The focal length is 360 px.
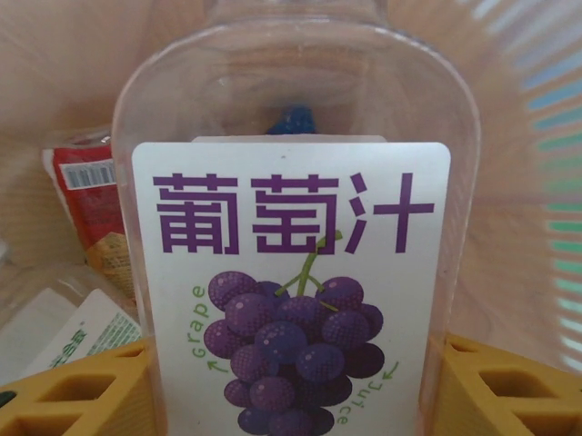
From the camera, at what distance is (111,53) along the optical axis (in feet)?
0.415

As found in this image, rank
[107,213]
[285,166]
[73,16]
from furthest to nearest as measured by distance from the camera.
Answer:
[107,213] → [73,16] → [285,166]

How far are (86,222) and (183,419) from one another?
0.121 m

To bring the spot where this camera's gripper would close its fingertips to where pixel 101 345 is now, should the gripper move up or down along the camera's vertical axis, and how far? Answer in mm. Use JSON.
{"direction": "down", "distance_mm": 21}

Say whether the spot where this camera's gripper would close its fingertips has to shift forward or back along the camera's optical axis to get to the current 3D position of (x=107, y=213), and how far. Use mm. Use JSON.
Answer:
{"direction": "forward", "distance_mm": 65}

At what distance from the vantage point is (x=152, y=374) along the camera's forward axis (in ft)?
0.229

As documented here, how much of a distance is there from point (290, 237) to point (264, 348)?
0.88 inches

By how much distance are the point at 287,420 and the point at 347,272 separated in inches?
1.31

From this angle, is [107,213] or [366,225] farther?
[107,213]

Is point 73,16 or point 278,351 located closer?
point 278,351

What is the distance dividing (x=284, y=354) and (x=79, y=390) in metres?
0.039

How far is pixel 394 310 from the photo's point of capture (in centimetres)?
6.7

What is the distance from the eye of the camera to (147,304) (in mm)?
69

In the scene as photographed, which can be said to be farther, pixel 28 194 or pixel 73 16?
pixel 28 194

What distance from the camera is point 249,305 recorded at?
6.6 centimetres

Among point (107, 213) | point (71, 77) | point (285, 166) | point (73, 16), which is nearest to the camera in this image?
point (285, 166)

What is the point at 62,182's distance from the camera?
0.152 meters

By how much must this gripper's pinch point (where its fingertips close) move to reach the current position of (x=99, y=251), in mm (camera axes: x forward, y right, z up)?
(71, -88, 20)

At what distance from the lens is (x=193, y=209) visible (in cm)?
6.3

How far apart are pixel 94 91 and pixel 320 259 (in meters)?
0.134

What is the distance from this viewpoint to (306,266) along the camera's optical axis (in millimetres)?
65

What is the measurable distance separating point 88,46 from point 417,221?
0.402 ft

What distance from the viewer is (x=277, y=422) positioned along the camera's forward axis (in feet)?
0.234

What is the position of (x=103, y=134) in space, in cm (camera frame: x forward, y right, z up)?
(15.2, -7.9, 3.6)

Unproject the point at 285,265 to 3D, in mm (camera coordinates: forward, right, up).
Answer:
(65, 0, -9)

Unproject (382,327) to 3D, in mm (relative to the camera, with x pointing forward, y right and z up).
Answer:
(68, 18, -21)

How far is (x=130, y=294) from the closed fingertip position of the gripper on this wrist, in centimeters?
11.3
